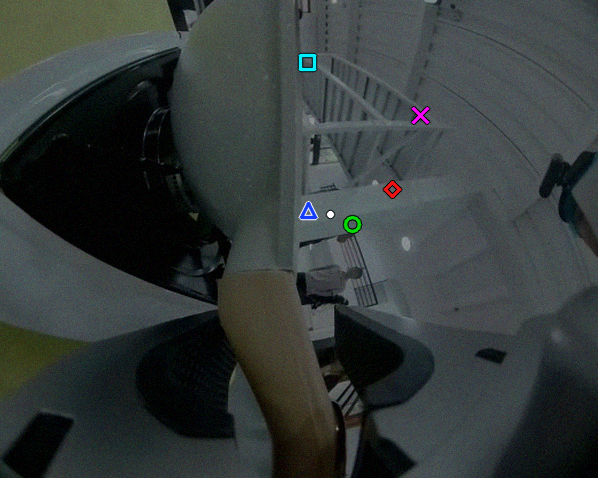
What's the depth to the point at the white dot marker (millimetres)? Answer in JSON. {"value_mm": 1023}
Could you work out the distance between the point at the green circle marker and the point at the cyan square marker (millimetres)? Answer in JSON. {"value_mm": 1827}
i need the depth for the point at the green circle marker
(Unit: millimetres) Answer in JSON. {"value_mm": 1122}
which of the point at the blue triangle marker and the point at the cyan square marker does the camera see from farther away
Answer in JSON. {"value": "point at the cyan square marker"}
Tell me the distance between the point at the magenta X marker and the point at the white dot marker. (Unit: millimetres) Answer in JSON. {"value_mm": 911}
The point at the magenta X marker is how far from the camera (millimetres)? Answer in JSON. {"value_mm": 861}
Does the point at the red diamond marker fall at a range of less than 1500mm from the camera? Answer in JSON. {"value": true}
